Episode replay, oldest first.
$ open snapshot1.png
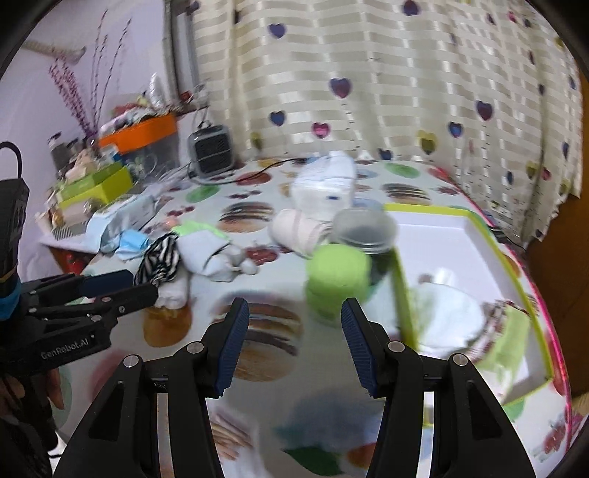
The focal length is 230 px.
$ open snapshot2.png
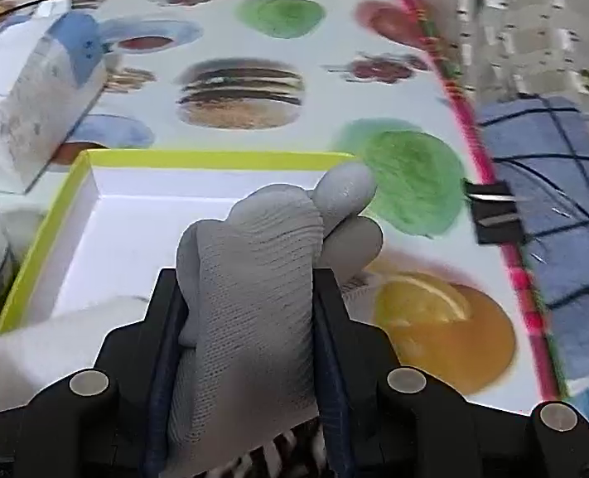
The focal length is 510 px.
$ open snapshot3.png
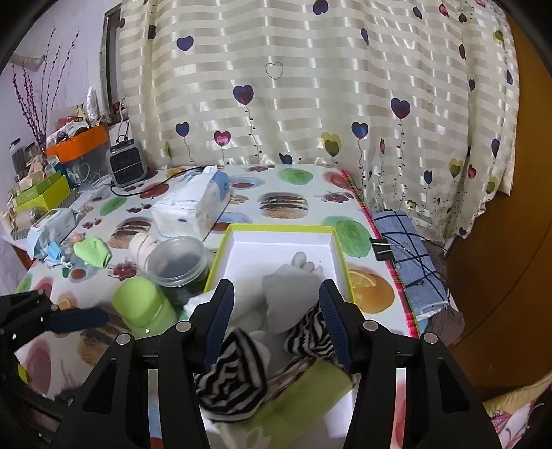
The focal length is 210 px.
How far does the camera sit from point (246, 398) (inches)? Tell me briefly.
It's about 4.3 inches away.

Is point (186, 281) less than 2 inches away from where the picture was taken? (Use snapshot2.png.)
No

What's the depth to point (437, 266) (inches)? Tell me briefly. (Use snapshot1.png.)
9.2 inches from the camera.

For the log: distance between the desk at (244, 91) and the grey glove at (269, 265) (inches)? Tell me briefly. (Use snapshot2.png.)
That's roughly 11.1 inches.

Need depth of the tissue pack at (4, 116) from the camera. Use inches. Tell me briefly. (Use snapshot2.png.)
Somewhere near 9.5 inches.

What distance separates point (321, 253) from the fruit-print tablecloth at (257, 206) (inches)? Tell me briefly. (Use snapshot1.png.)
The distance is about 9.1 inches.

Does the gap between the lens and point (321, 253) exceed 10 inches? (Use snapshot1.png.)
No

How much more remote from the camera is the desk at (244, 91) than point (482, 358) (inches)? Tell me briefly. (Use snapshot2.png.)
Close to 5.6 inches.

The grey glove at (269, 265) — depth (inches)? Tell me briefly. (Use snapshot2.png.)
Looks like 4.1 inches.

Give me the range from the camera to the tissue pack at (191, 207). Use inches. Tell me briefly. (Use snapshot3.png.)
I'd estimate 11.0 inches.

